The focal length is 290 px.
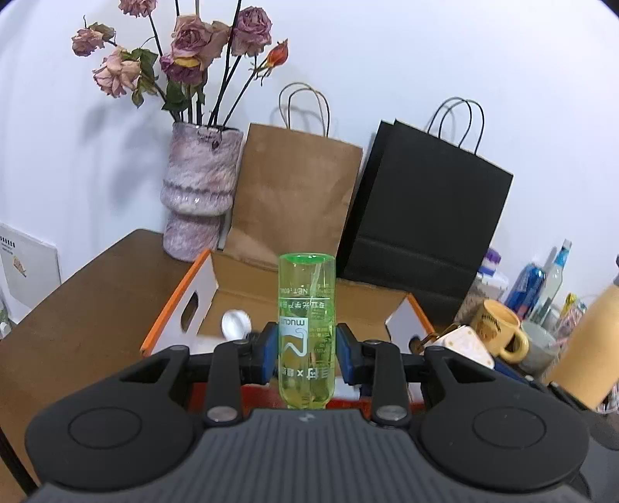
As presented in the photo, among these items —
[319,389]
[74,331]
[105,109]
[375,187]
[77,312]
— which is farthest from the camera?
[105,109]

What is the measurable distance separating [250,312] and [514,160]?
2.081 feet

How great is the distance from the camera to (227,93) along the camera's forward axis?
0.476 metres

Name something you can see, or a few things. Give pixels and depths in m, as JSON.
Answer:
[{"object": "mottled purple vase", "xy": [199, 201], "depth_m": 0.440}, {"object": "brown paper bag", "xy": [294, 194], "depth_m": 0.492}, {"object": "black paper bag", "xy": [426, 209], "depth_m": 0.448}, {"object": "table", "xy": [85, 310], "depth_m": 0.303}, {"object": "cardboard box", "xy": [201, 306], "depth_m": 0.365}]

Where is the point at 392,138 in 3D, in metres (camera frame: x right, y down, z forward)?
(0.131, -0.186, 0.411)

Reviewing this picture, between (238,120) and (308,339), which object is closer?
(308,339)

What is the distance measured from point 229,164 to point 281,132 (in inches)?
4.16

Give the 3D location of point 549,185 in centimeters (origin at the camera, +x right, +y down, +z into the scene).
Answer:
(60.4, -18.0, 51.7)

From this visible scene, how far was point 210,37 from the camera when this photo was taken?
274mm

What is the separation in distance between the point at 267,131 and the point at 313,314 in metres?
0.420

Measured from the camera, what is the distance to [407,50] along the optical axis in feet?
1.405

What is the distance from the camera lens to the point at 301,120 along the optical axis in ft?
1.636

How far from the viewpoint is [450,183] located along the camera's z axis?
0.429 m

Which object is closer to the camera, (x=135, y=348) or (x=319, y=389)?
(x=319, y=389)

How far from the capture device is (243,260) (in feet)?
1.386

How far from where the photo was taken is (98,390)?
2.19 inches

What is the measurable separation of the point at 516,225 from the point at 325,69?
0.559m

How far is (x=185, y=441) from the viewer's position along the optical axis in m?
0.046
